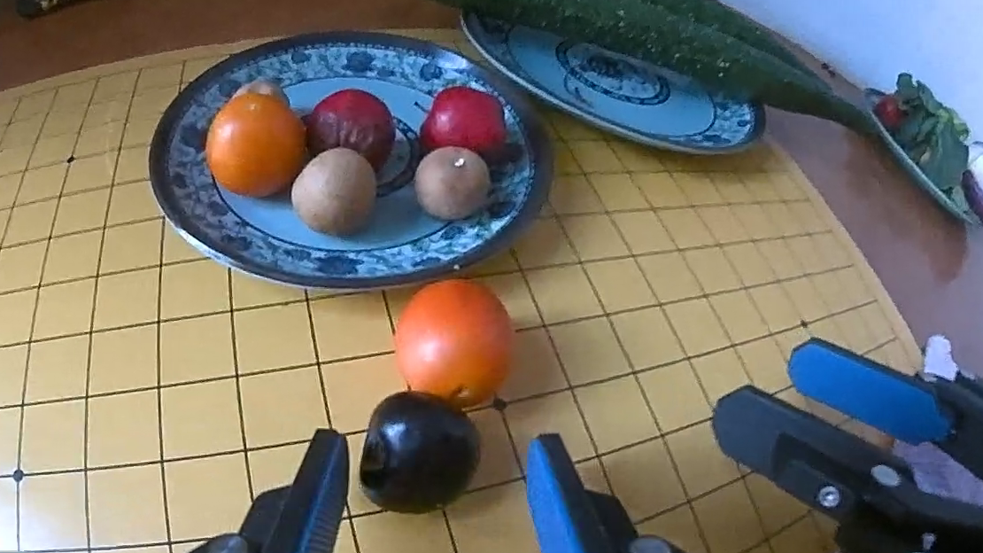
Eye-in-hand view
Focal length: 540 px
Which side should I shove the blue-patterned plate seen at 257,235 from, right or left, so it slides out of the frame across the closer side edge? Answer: right
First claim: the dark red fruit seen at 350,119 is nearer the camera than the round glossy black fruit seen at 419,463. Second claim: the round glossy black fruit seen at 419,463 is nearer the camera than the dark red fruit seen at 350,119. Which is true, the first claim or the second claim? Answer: the second claim
